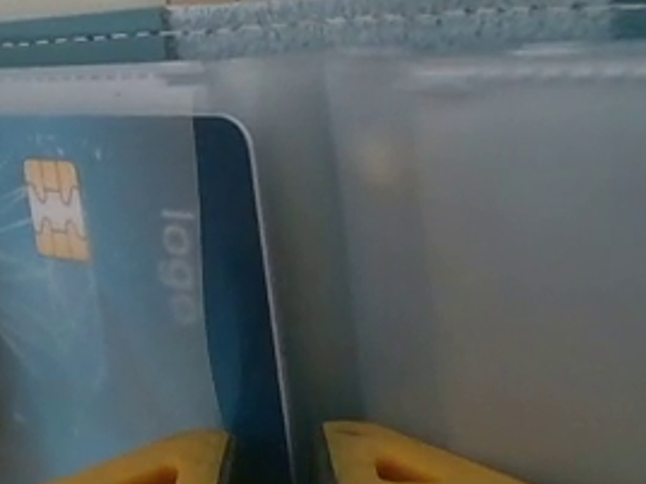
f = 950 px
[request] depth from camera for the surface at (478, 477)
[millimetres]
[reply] About 82 millimetres.
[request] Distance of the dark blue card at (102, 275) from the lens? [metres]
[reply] About 0.104 metres.
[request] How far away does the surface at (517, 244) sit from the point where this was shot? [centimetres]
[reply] About 8.0 centimetres.
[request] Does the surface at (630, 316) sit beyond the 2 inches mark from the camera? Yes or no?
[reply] Yes.
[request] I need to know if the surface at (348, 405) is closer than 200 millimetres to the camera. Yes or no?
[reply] Yes.
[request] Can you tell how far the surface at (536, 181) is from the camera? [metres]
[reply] About 0.077 metres.
